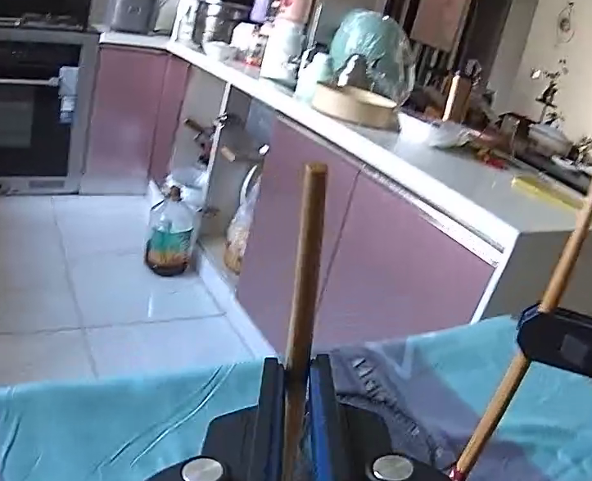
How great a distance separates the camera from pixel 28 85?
1.893m

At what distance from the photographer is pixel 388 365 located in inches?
20.43

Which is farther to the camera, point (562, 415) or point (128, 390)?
point (562, 415)

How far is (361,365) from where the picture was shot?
0.508 meters

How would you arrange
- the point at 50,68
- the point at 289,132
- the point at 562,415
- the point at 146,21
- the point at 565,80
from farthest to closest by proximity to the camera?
the point at 565,80 > the point at 146,21 > the point at 50,68 > the point at 289,132 > the point at 562,415

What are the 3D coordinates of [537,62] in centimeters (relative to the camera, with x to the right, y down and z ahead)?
(227.2, -167.2, 415.4)

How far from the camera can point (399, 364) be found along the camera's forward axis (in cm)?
52.4

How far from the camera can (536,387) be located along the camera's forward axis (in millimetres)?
543

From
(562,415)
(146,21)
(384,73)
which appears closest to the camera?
(562,415)

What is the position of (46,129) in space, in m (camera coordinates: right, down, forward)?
(-1.121, -0.502, 2.035)

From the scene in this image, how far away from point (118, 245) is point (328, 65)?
1.111m

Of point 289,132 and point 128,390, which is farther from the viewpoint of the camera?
point 289,132

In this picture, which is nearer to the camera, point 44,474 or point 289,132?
point 44,474

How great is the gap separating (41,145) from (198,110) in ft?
2.560

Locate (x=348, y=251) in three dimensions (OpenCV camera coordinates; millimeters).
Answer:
(118, 24, 1130)

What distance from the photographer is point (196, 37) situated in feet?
6.548

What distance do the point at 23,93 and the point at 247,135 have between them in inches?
42.50

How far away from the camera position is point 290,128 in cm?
134.4

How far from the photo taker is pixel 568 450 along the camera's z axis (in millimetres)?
448

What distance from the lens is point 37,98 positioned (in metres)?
1.944

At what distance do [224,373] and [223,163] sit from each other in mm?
1424

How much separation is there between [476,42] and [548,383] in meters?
3.981

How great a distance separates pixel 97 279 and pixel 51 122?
815 mm
